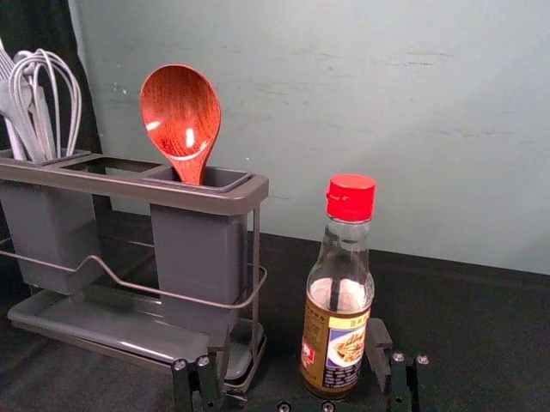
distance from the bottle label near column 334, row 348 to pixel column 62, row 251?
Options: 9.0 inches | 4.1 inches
9.0 inches
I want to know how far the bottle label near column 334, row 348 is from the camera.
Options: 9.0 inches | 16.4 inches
9.0 inches
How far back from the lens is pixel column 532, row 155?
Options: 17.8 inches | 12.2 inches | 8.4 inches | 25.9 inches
25.9 inches
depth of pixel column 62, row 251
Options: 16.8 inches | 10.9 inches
10.9 inches
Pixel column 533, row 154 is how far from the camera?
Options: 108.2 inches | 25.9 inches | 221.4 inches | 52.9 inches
25.9 inches
